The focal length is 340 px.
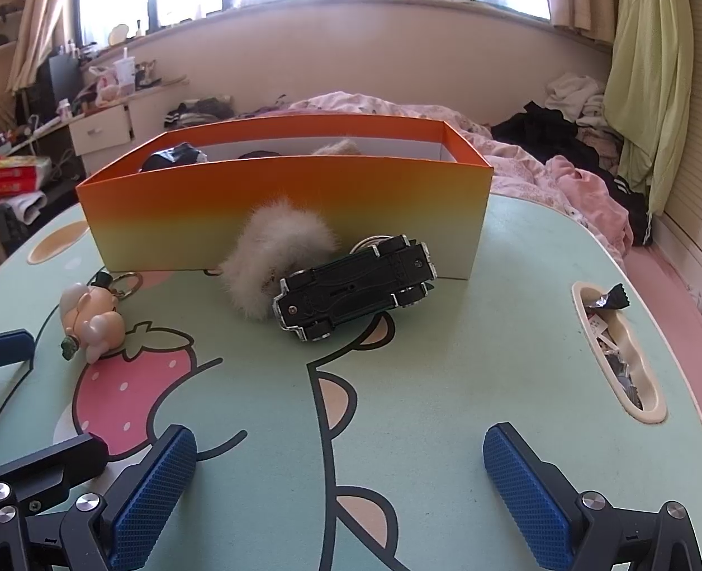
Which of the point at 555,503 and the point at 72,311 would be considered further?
the point at 72,311

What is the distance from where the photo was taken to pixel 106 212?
18.1cm

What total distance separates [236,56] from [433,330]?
60.45 inches

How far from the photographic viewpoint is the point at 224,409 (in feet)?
0.410

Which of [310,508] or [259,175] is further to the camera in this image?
[259,175]

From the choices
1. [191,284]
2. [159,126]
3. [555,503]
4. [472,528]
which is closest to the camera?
[555,503]

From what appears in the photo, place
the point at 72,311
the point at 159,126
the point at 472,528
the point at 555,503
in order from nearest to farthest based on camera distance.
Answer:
the point at 555,503 → the point at 472,528 → the point at 72,311 → the point at 159,126

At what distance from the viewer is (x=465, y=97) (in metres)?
1.220

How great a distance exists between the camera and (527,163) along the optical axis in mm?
652

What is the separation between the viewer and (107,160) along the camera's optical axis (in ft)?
3.731

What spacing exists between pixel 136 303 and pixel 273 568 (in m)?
0.167

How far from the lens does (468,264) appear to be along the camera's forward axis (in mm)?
197

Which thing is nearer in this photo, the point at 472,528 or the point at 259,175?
the point at 472,528

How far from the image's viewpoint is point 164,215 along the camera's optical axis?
0.604ft

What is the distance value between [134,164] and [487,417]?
300mm

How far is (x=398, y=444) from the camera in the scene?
0.115 m

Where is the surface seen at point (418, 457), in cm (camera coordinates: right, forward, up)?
(2.5, 11.0, -6.0)

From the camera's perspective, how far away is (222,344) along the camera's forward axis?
0.154m

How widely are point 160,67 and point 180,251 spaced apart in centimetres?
161.9

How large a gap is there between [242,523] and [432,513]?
0.206 ft

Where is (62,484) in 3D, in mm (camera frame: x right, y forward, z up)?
(-101, 73, -64)

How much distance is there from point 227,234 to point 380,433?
0.461ft

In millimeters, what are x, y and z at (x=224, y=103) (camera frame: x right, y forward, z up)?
(-527, 1291, 814)
